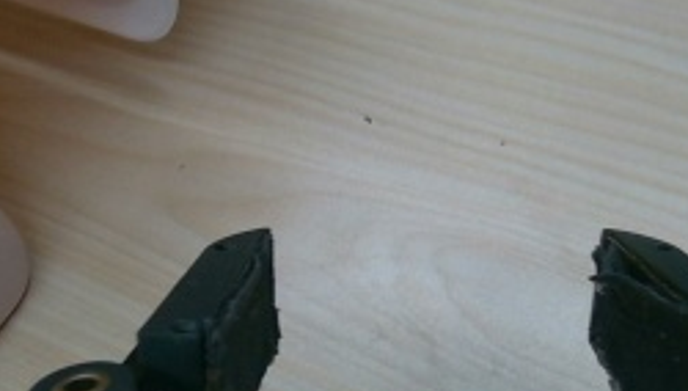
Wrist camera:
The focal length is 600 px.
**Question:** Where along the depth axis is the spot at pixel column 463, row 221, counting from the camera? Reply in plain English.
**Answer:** The camera is separated from the spot at pixel column 463, row 221 by 184 mm.

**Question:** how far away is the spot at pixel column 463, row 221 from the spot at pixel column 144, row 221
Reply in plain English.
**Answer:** The vector from the spot at pixel column 144, row 221 to the spot at pixel column 463, row 221 has a length of 101 mm.

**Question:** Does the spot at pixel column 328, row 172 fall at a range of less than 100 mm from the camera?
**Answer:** No

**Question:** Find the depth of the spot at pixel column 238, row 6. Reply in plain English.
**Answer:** From the viewpoint of this photo, the spot at pixel column 238, row 6 is 247 mm away.

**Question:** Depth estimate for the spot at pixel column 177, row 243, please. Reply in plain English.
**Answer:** In this image, the depth of the spot at pixel column 177, row 243 is roughly 188 mm.

